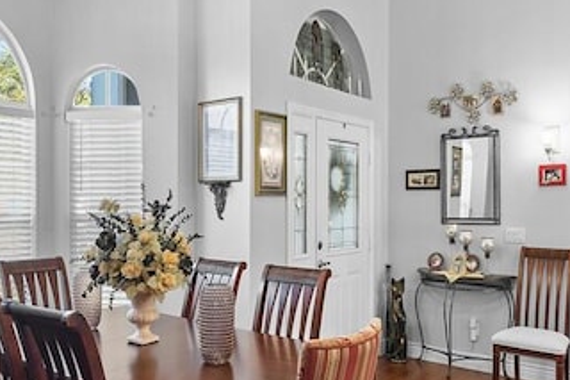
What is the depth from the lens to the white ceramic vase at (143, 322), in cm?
279.5
